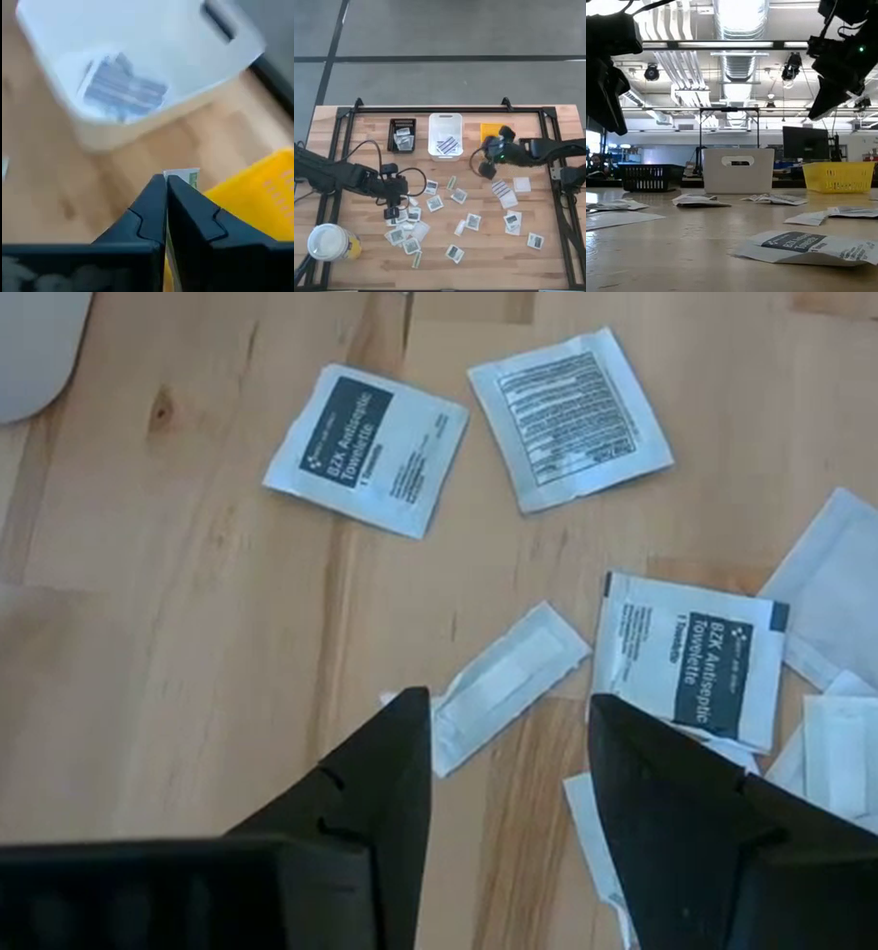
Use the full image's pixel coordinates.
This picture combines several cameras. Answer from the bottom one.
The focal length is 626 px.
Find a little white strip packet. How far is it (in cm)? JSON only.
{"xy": [501, 681], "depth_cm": 19.4}
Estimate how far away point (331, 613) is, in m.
0.201
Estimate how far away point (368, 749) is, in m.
0.081
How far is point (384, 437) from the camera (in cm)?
21.0
